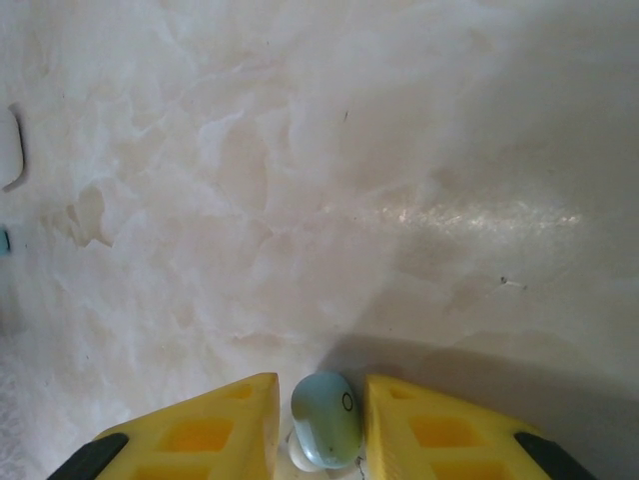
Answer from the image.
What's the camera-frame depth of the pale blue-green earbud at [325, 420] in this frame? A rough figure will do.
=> 3 in.
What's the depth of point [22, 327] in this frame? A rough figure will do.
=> 10 in.
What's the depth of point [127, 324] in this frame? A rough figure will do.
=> 6 in.
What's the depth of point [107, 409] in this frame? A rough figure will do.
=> 7 in.
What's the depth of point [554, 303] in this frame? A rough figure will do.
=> 3 in.
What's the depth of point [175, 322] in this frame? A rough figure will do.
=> 6 in.
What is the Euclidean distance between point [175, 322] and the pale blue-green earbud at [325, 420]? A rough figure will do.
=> 3 in.
